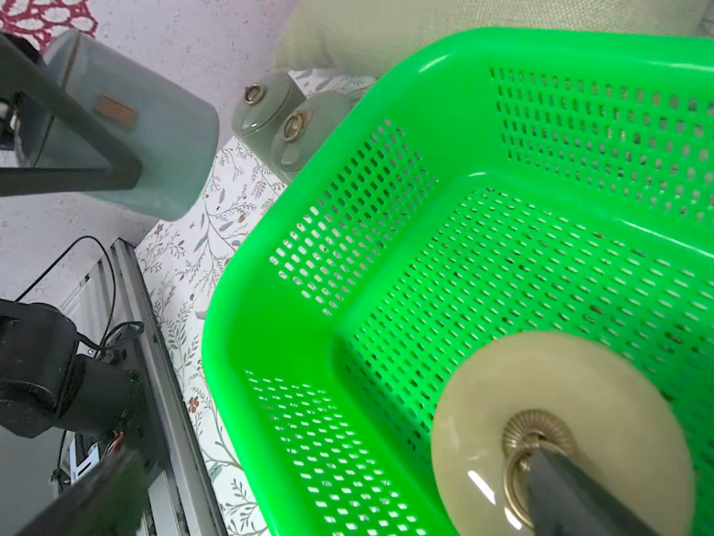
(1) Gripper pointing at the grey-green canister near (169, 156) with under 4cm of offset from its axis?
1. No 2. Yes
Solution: 1. No
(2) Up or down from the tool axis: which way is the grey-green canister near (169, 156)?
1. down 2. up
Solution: 2. up
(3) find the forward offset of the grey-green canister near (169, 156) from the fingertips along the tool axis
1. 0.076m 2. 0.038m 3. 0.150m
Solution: 3. 0.150m
